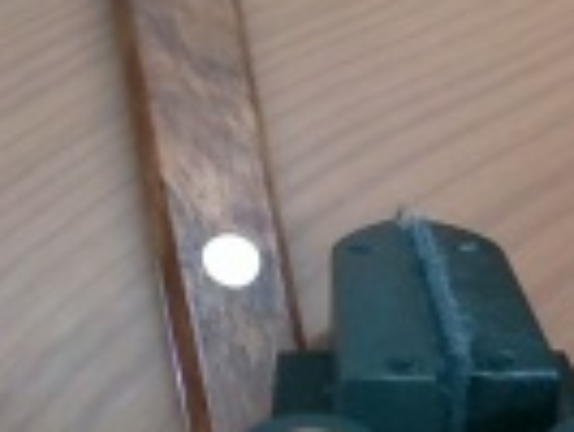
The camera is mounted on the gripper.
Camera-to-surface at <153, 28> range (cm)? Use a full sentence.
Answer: The depth of the surface at <153, 28> is 11.8 cm.
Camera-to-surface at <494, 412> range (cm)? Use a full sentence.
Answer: The depth of the surface at <494, 412> is 7.7 cm.
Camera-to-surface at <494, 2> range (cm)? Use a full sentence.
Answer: The depth of the surface at <494, 2> is 13.8 cm.
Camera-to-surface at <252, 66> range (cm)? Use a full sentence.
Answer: The depth of the surface at <252, 66> is 12.6 cm.
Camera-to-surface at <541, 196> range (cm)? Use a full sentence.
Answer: The depth of the surface at <541, 196> is 12.6 cm.
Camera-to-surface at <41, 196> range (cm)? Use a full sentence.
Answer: The depth of the surface at <41, 196> is 11.3 cm.
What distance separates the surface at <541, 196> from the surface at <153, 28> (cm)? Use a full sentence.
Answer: Going straight from the surface at <541, 196> to the surface at <153, 28> covers 5.5 cm.
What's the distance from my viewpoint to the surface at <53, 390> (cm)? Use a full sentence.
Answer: In camera coordinates, the surface at <53, 390> has a depth of 10.4 cm.
